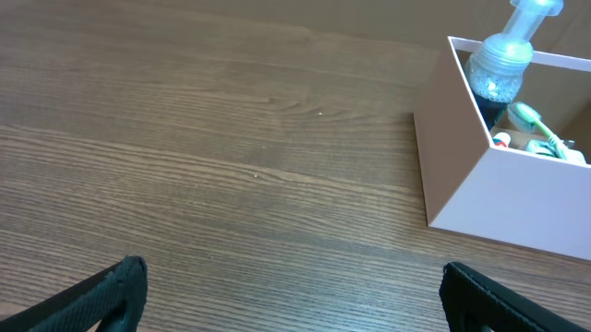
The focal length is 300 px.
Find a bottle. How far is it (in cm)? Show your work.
Position in the image: (497, 64)
Opposite edges: (485, 39), (527, 66)
Size in the image = √((527 − 485)² + (66 − 39)²) = 50 px
True size ≈ 4.2 cm
Distance from the camera = focal length × true size / size in the image = 300 × 4.2 / 50 = 25.2 cm
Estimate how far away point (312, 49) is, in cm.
50.6
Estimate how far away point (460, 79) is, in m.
0.270
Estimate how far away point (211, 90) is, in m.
0.394
